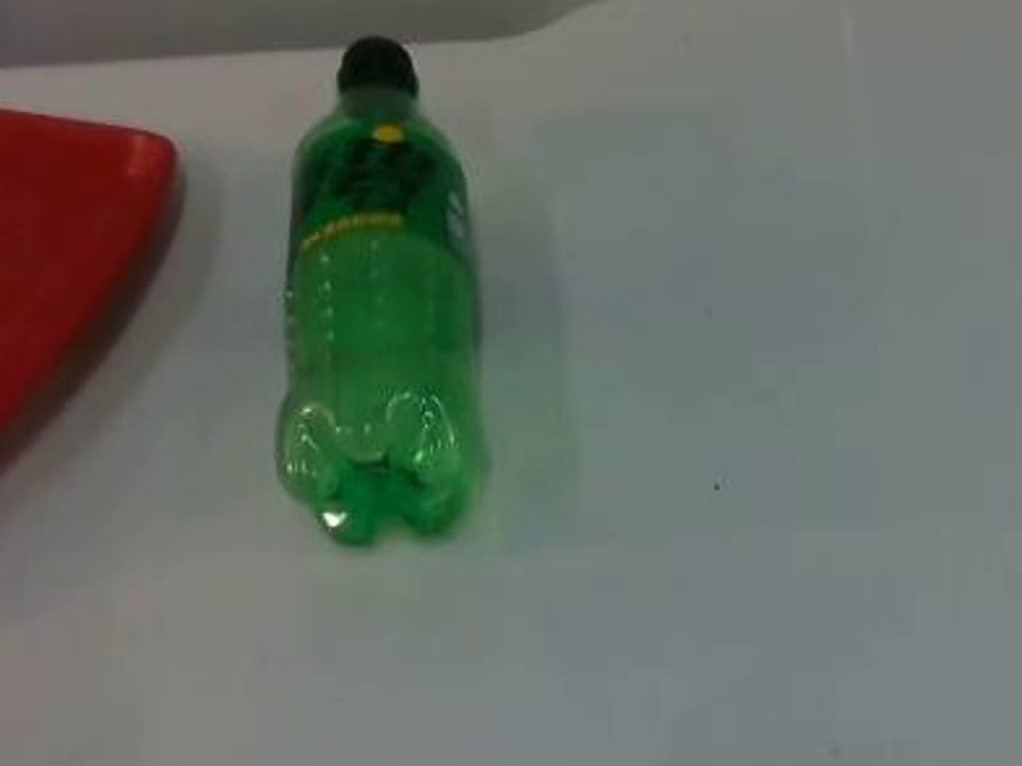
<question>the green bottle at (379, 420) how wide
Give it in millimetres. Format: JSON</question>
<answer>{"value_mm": 62}</answer>
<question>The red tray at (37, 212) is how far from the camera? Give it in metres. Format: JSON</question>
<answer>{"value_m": 0.631}</answer>
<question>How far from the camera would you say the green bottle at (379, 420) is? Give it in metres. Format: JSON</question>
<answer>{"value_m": 0.490}</answer>
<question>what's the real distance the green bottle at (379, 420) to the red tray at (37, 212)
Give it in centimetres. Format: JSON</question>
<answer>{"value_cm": 23.8}</answer>
